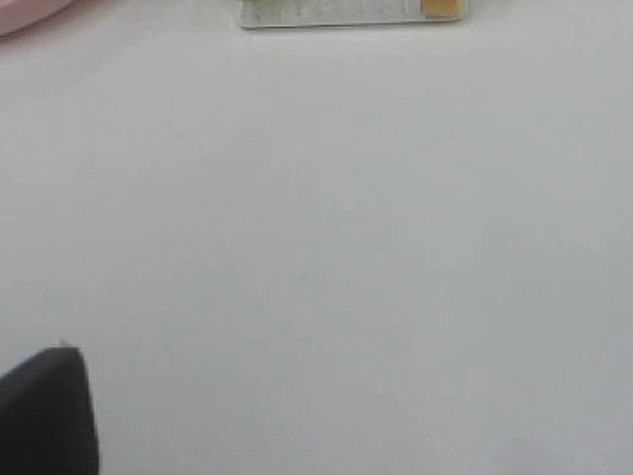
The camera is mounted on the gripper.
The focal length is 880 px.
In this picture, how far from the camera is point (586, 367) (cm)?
33.3
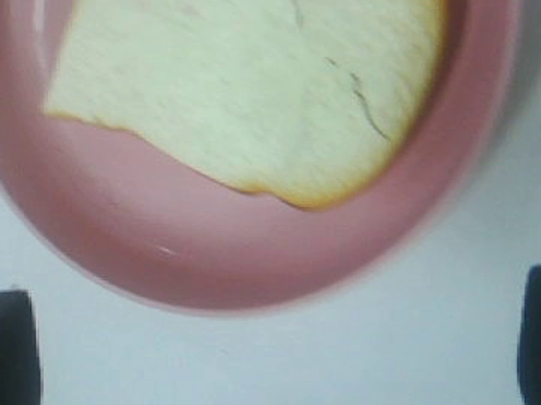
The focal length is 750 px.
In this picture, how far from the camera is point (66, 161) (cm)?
29.2
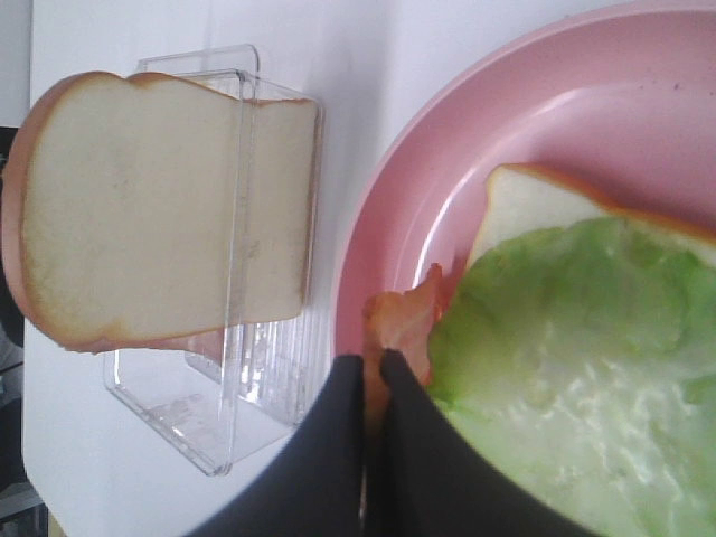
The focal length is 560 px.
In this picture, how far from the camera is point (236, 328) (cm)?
24.7
